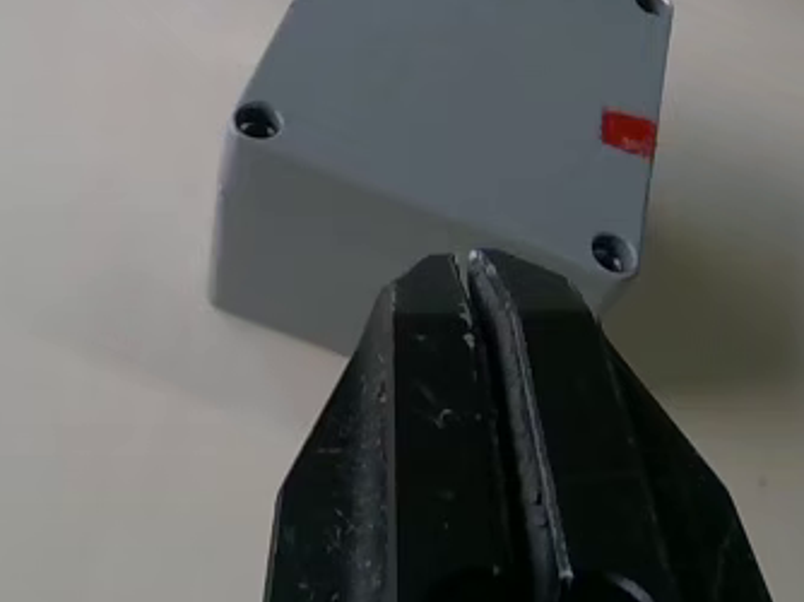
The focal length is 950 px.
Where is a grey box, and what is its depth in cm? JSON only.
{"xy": [458, 83], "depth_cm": 17.6}
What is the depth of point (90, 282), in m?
0.19
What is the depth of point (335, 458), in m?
0.07
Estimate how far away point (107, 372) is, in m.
0.18
